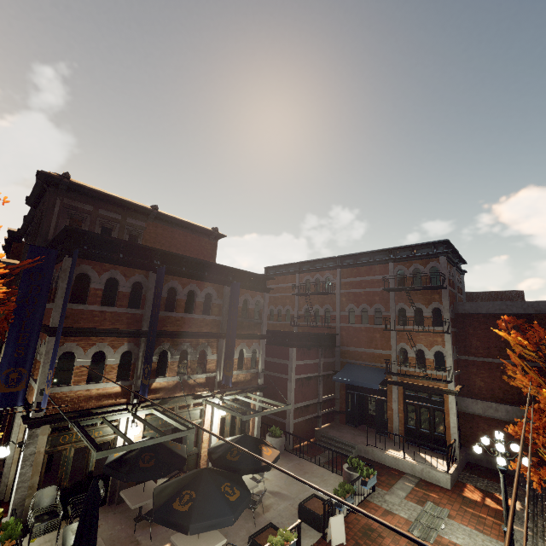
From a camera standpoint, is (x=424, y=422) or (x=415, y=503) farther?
(x=424, y=422)

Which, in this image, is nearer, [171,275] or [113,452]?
[113,452]

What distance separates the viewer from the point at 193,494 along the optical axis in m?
7.21

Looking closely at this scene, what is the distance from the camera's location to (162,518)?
6.76 m

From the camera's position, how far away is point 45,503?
8484 mm

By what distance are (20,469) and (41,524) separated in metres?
1.67

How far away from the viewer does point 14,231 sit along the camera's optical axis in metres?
29.0

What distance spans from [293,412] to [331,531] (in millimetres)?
7565

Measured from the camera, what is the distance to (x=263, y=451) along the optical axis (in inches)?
399

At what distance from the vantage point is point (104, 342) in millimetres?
10367

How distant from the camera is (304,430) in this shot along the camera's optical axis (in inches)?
664

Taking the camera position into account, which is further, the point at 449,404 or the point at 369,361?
the point at 369,361

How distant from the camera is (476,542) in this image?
30.4ft

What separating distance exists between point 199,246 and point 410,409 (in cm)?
1827

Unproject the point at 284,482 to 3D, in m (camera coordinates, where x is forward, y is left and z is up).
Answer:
(12.20, -0.51, -9.36)

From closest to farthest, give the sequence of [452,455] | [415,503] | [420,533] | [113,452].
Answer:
1. [113,452]
2. [420,533]
3. [415,503]
4. [452,455]

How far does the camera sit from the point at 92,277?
1027 cm

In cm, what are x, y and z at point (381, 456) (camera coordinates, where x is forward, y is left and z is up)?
(1466, -584, -987)

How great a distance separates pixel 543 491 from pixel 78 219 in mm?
27604

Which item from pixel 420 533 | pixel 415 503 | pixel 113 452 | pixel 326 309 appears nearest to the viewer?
pixel 113 452

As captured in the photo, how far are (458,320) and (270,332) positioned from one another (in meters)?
12.1

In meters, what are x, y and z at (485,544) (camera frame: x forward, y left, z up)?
(9.18, -7.13, -9.14)

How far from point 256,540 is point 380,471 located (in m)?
8.37
